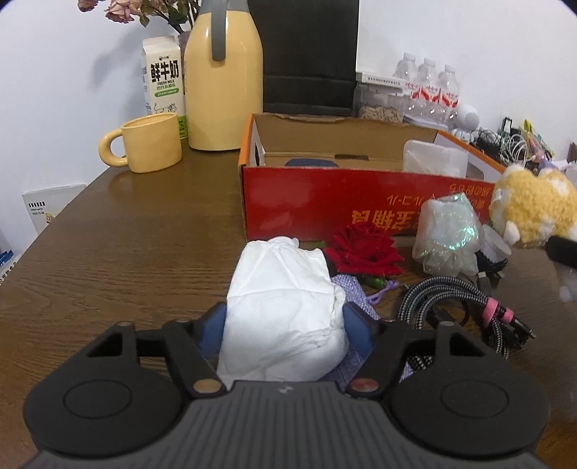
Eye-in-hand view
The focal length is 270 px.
The actual distance between point x=318, y=354 and point x=328, y=175 is close to 12 centimeters.
The actual distance between point x=376, y=17 and point x=209, y=216 is close to 64 centimeters.
The actual distance between point x=70, y=123 and point x=492, y=100 is close to 131 centimeters.
Point x=376, y=17 and point x=88, y=119 differ in depth, and the closer of them is point x=376, y=17.
